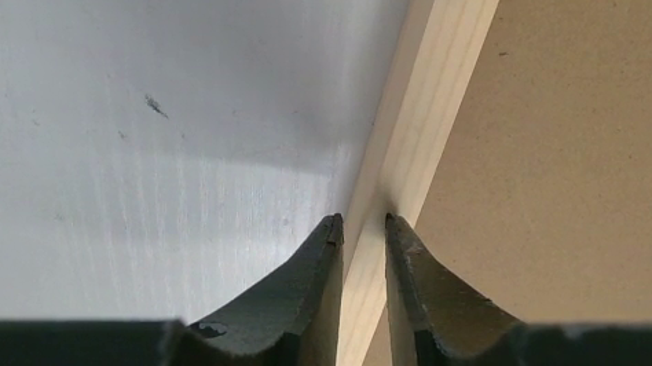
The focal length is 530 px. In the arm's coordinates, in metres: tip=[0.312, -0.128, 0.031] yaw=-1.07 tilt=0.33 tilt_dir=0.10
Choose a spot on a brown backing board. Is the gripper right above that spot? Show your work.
Brown backing board: pixel (643, 102)
Going straight down, the gripper lands at: (348, 202)
Offset right in the image ≈ 0.092 m
Offset up in the image ≈ 0.026 m
Image right, in the arm's axes = (cos(yaw), sin(yaw)) = (cos(-1.07), sin(-1.07)) = (0.480, -0.877)
Image up, in the arm's axes = (-sin(yaw), cos(yaw)) = (0.877, 0.480)
Move = offset right × image right + offset up × image up = 0.092 × (0.480, -0.877) + 0.026 × (0.877, 0.480) = (0.067, -0.068) m
Goal = tip + move = (0.312, -0.128) + (0.067, -0.068) = (0.379, -0.196) m
Length of the move = √(0.067² + (-0.068)²) = 0.095 m
Lined up (within 0.02 m)? 0.095 ≥ 0.02, so no
